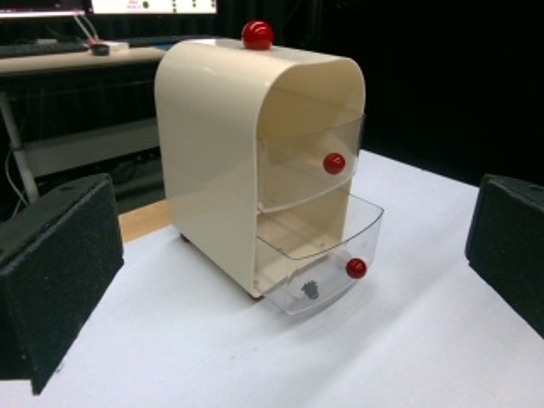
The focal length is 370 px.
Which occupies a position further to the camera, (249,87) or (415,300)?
(415,300)

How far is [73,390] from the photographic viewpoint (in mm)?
271

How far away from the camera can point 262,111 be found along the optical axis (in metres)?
0.42

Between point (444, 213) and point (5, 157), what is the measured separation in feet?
5.97

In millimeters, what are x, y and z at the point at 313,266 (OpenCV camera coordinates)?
(32, 48, 287)

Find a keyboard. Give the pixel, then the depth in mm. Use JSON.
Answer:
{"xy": [16, 51], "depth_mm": 1234}

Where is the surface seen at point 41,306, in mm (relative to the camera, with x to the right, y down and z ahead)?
(-40, 18, 63)

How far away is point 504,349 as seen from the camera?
308 mm

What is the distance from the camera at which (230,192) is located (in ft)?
1.01

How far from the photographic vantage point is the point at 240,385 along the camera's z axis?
0.907 feet

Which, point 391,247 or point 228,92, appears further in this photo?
point 391,247

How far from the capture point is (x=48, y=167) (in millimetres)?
1579

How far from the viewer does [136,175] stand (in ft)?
7.56

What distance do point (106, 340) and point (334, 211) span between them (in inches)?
9.58

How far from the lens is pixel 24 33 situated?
4.763ft

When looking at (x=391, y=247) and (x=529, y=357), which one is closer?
(x=529, y=357)

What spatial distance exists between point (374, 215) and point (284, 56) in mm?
164

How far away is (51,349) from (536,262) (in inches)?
3.75
